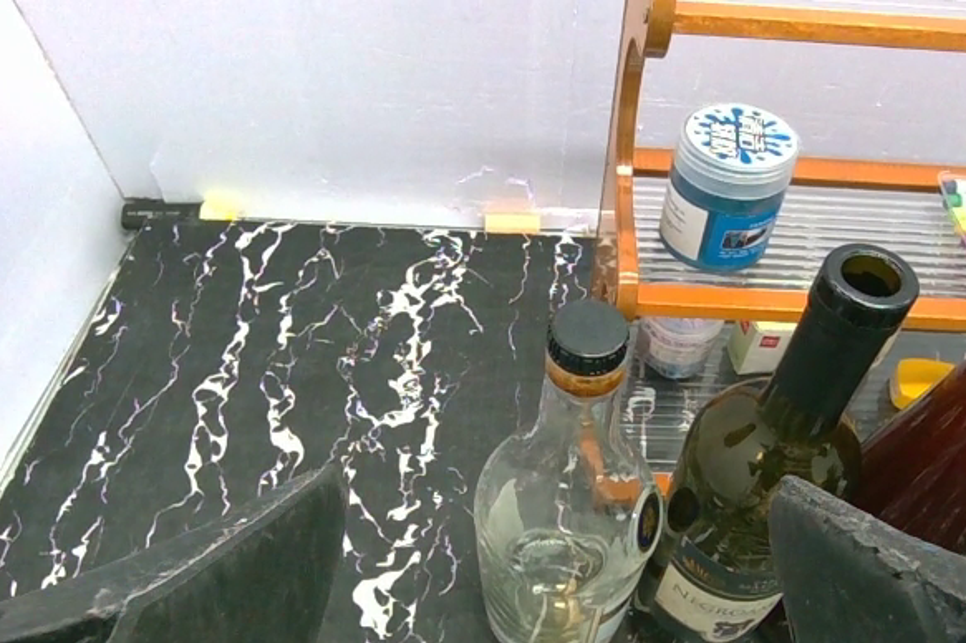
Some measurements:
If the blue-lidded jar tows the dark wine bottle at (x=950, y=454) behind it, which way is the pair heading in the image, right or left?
Left.

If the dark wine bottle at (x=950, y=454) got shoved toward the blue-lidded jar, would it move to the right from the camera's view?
No.

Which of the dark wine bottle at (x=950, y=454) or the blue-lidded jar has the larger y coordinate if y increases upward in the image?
The blue-lidded jar.

